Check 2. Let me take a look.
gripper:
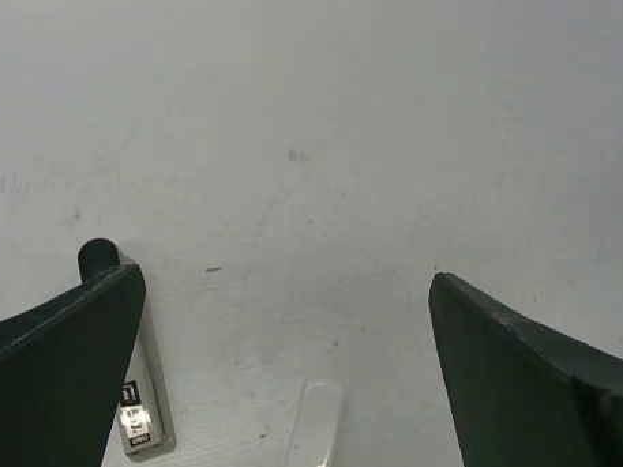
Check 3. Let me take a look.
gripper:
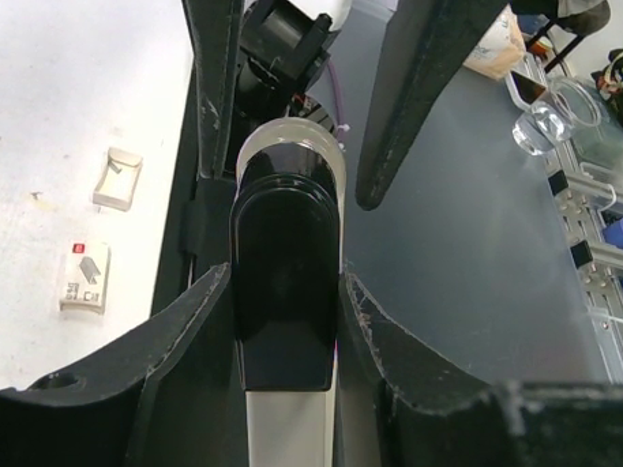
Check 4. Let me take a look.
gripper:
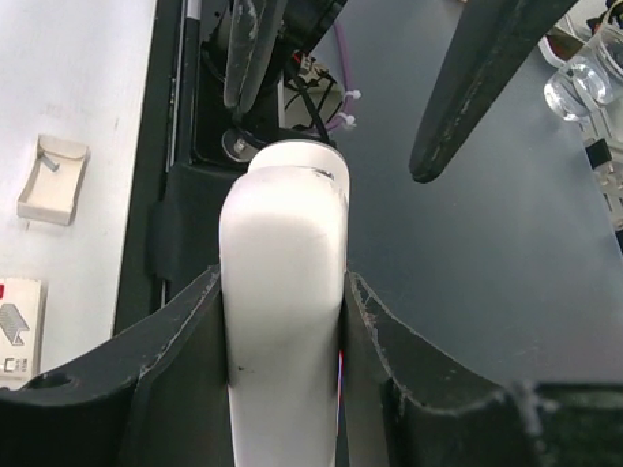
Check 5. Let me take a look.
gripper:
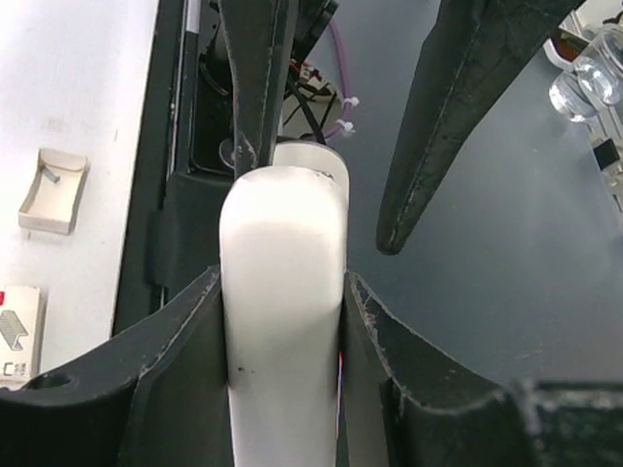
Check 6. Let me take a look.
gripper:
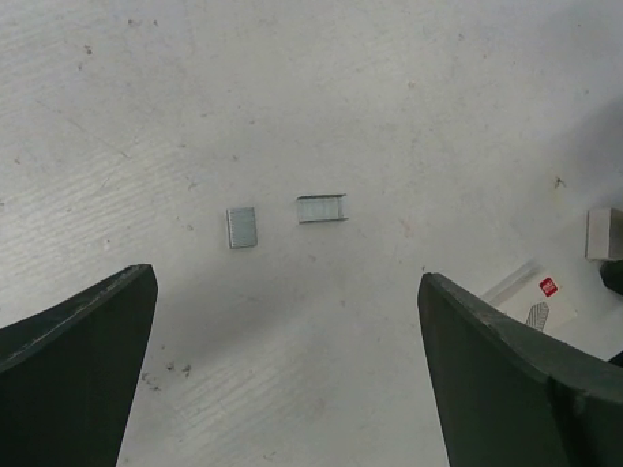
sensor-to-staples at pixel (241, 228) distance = 25.5 centimetres
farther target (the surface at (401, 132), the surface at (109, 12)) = the surface at (401, 132)
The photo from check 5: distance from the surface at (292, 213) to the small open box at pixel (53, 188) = 28.5 centimetres
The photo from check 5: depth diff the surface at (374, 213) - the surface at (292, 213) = 34.9 centimetres
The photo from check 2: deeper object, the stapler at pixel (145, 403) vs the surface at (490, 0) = the surface at (490, 0)
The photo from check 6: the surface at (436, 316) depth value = 13.0 centimetres
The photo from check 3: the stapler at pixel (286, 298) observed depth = 11.8 centimetres
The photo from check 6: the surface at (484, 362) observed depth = 9.6 centimetres
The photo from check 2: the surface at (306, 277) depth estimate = 43.2 centimetres
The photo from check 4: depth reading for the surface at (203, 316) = 10.9 centimetres
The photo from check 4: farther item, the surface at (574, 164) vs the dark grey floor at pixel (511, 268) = the surface at (574, 164)
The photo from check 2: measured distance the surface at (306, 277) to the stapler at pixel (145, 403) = 15.4 centimetres
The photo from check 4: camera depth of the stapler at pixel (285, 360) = 12.6 centimetres
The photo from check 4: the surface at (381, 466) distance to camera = 7.0 centimetres
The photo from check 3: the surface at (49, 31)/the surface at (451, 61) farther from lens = the surface at (49, 31)
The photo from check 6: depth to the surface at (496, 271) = 29.6 centimetres
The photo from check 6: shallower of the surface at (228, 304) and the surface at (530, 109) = the surface at (228, 304)
